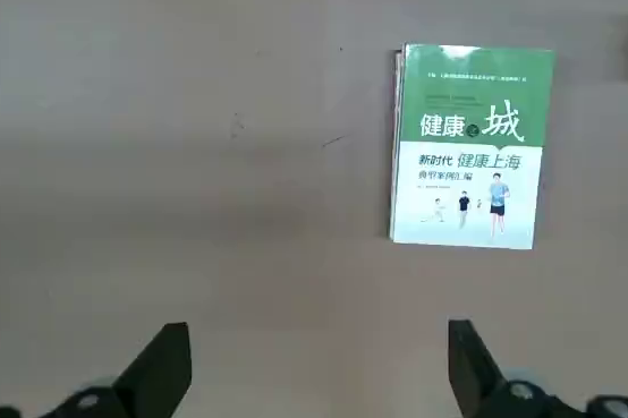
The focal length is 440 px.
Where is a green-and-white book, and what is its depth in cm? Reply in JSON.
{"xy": [469, 146], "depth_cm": 52.4}
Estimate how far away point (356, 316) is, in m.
0.60
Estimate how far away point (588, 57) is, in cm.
54.8
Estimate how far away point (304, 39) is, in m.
0.54
